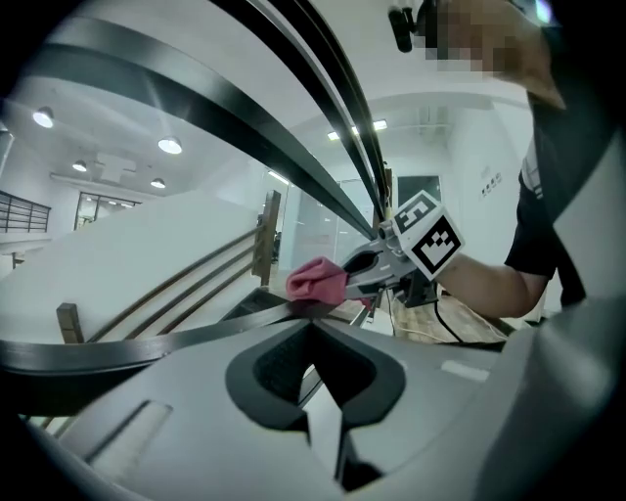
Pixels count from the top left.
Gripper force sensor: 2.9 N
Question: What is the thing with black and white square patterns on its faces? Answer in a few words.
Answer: A fiducial marker cube

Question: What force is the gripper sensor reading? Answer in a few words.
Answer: 2.9 N

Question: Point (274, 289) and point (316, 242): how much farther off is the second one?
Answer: 1.70 meters

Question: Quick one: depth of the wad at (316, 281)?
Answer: 0.20 meters

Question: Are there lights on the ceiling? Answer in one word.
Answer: Yes

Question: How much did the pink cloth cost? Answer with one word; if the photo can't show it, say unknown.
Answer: Unknown

